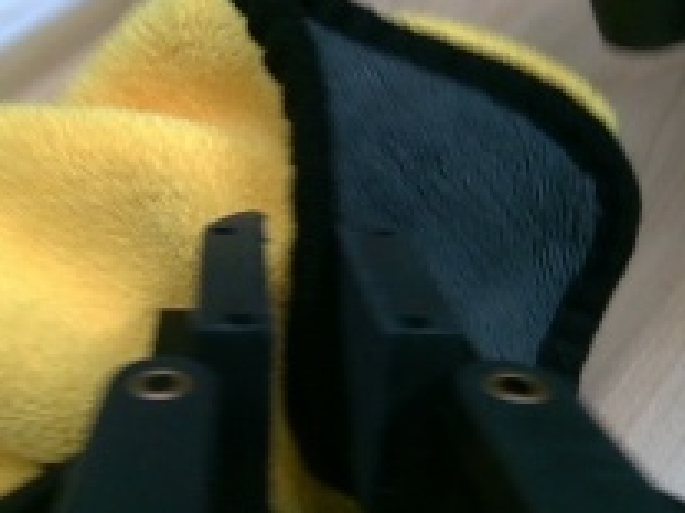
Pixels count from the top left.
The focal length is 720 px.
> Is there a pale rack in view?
no
